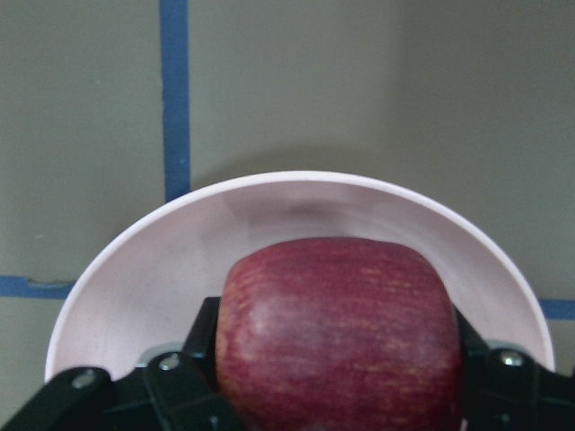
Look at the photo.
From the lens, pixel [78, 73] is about fifteen centimetres away.
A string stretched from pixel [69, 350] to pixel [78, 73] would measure ten centimetres.
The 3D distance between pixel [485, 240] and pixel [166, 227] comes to eleven centimetres.
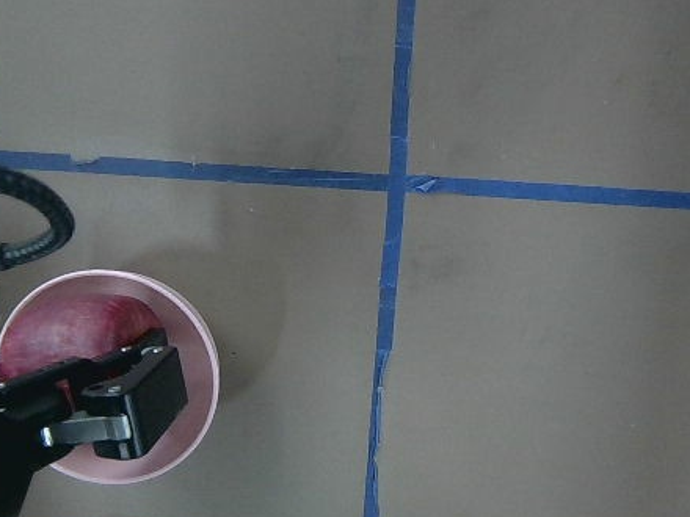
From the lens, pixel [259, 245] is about forty-four centimetres away.
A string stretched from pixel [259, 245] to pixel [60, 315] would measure twelve centimetres.
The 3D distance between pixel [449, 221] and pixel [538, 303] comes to seven centimetres.
